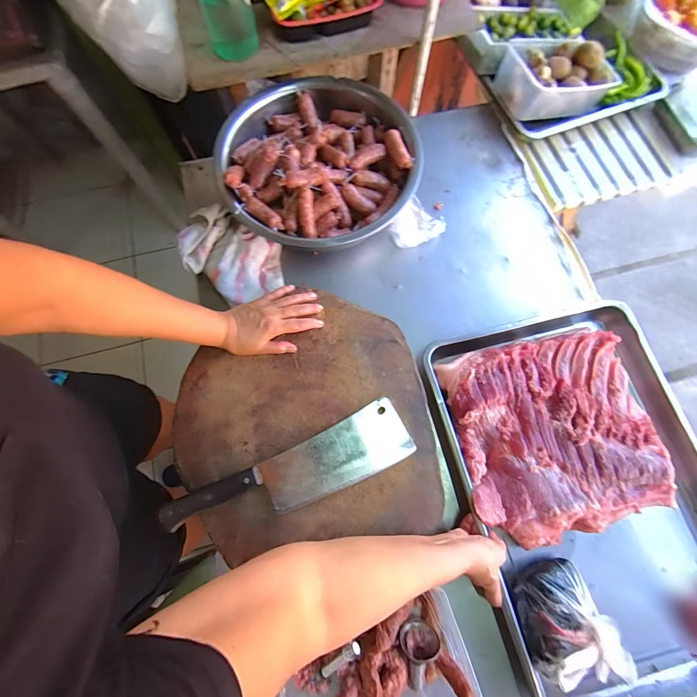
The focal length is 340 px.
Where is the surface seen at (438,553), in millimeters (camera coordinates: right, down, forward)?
(114, 261, 437)

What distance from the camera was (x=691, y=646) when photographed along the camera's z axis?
51.8 centimetres

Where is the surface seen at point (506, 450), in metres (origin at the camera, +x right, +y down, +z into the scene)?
(0.263, 0.168, 0.570)

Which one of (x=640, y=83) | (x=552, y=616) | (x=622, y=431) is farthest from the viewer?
(x=640, y=83)

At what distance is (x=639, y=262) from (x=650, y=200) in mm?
330

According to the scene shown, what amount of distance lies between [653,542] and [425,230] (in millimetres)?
660

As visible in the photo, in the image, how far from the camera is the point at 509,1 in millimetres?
808

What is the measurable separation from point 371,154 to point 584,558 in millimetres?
783

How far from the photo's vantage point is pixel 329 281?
2.332ft

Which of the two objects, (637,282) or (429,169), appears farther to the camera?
(637,282)

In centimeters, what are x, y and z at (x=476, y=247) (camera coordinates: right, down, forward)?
(26.8, -21.2, 72.2)

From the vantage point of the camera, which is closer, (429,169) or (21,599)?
(21,599)

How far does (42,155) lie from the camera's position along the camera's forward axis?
1.485 m

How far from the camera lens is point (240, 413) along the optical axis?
533 mm

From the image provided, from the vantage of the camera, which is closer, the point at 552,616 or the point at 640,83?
the point at 552,616

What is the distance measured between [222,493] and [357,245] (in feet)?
1.689

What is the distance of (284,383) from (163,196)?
1186 millimetres

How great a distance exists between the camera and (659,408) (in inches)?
24.26

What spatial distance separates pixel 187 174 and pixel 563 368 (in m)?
0.874

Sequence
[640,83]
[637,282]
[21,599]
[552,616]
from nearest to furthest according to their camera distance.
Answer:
[21,599] < [552,616] < [640,83] < [637,282]

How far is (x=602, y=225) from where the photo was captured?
1.637 meters

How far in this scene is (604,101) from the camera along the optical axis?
2.600ft

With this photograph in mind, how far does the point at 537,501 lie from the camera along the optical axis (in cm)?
54.1
